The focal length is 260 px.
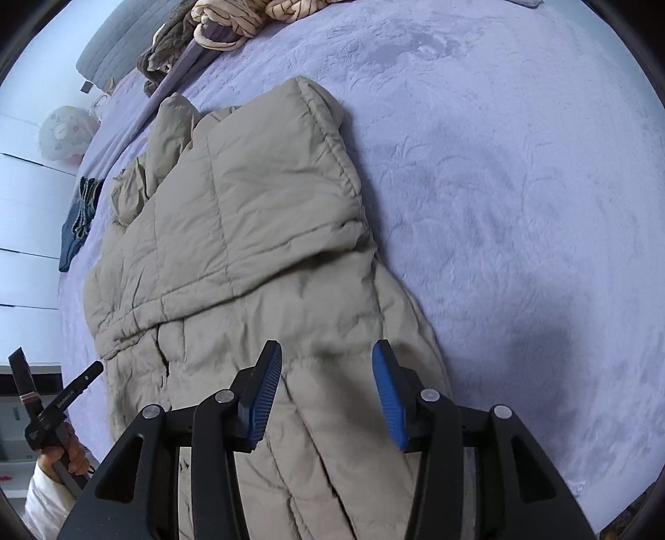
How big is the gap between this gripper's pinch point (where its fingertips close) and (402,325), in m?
0.043

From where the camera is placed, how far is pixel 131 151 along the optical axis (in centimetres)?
42.3

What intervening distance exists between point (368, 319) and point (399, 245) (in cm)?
6.3

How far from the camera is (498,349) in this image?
0.447 feet

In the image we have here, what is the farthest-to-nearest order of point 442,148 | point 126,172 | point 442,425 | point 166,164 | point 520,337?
point 126,172
point 166,164
point 442,148
point 520,337
point 442,425

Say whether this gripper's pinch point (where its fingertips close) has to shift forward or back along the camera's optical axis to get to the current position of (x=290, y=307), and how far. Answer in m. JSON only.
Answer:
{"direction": "forward", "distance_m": 0.033}

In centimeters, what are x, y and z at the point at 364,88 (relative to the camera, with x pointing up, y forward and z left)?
(19.7, 20.1, -3.9)

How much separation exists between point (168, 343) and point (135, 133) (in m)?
0.561

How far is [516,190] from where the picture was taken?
141 millimetres

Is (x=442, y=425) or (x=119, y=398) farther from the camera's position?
(x=119, y=398)

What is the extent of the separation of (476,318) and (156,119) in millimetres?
393

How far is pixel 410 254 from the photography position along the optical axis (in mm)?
169

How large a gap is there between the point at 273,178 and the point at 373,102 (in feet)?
0.433

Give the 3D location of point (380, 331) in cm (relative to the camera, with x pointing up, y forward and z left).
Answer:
(-2.6, 13.8, -3.0)

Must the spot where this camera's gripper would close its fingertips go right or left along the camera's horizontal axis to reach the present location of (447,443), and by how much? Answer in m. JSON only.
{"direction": "right", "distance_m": 0.032}

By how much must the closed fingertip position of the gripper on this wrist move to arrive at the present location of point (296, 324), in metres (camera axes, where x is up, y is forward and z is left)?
(0.011, 0.028, 0.019)

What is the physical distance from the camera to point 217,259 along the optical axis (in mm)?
174

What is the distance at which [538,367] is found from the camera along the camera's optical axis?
12.2 cm

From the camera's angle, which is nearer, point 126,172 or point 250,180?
point 250,180

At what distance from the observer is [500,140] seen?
0.482 feet

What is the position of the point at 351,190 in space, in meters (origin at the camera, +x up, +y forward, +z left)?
(0.060, 0.156, -0.016)

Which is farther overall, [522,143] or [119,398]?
[119,398]

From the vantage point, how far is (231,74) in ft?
1.036

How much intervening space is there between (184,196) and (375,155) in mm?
168

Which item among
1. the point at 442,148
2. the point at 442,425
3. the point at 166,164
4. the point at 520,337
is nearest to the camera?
the point at 442,425

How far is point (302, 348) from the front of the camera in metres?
0.155

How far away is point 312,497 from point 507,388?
0.507ft
